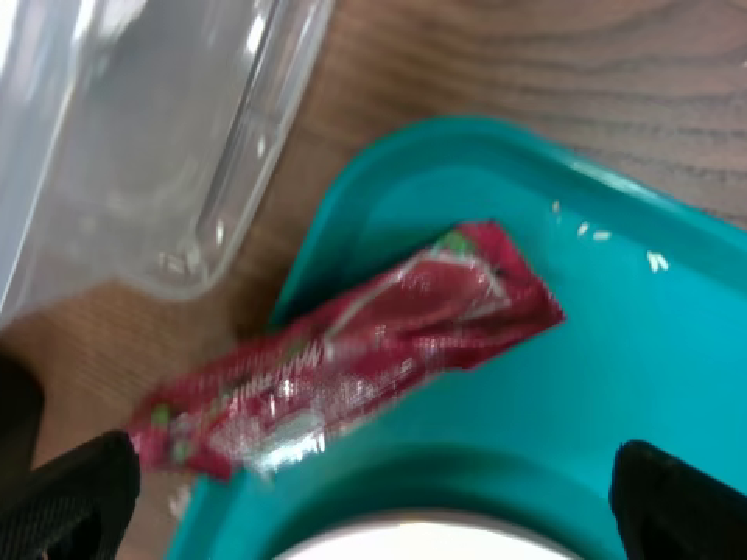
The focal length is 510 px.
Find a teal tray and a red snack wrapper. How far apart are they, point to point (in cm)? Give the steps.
Teal tray: pixel (688, 360), depth ≈ 16.9 cm
Red snack wrapper: pixel (318, 399), depth ≈ 17.4 cm
Offset in the image plane ≈ 12.6 cm
Depth offset = 17.4 − 16.9 = 0.5 cm
Total distance = √(offset in the image plane² + depth offset²) = √(12.6² + 0.5²) = 12.6 cm
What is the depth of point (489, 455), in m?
0.186
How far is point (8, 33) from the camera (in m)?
0.190
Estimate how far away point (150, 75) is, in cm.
18.3
